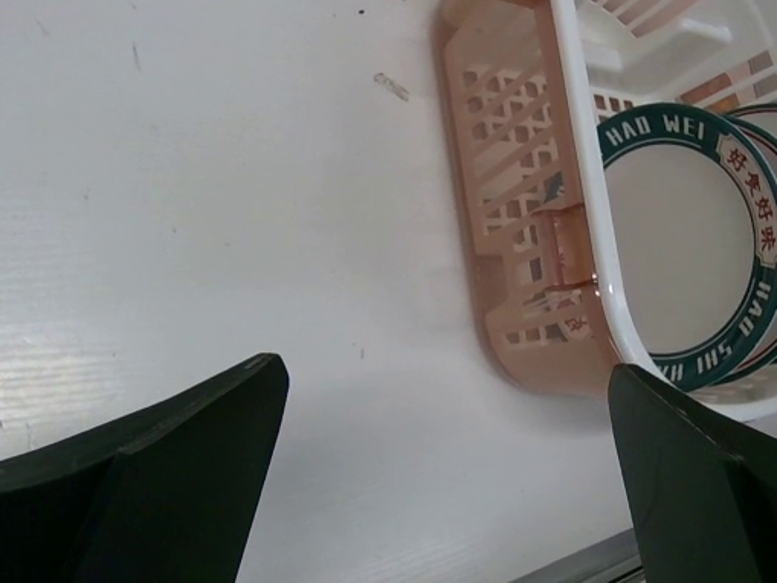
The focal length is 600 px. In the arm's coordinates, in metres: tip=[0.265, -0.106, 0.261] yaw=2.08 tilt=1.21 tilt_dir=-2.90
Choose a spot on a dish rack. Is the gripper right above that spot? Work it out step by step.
Dish rack: pixel (568, 29)
Where the gripper would land: (216, 417)
Gap right in the picture ~ 0.126 m
Gap up in the picture ~ 0.208 m
Picture right, in the arm's axes = (cos(yaw), sin(yaw)) = (cos(2.08), sin(2.08)) = (-0.487, 0.873)
Picture up, in the arm's axes = (-sin(yaw), cos(yaw)) = (-0.873, -0.487)
Move = gap right * picture right + gap up * picture up = 0.126 * (-0.487, 0.873) + 0.208 * (-0.873, -0.487) = (-0.243, 0.009) m
New position = tip + move = (0.265, -0.106) + (-0.243, 0.009) = (0.022, -0.097) m
Length of the move = sqrt((-0.243)**2 + 0.009**2) = 0.243 m
Lined up (within 0.02 m)? 0.243 >= 0.02, so no
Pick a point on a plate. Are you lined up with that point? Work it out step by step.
Plate: pixel (693, 194)
Where the gripper would land: (216, 417)
Gap right in the picture ~ 0.247 m
Gap up in the picture ~ 0.145 m
Picture right, in the arm's axes = (cos(yaw), sin(yaw)) = (cos(2.08), sin(2.08)) = (-0.487, 0.873)
Picture up, in the arm's axes = (-sin(yaw), cos(yaw)) = (-0.873, -0.487)
Move = gap right * picture right + gap up * picture up = 0.247 * (-0.487, 0.873) + 0.145 * (-0.873, -0.487) = (-0.247, 0.145) m
New position = tip + move = (0.265, -0.106) + (-0.247, 0.145) = (0.018, 0.039) m
Length of the move = sqrt((-0.247)**2 + 0.145**2) = 0.286 m
Lined up (within 0.02 m)? 0.286 >= 0.02, so no
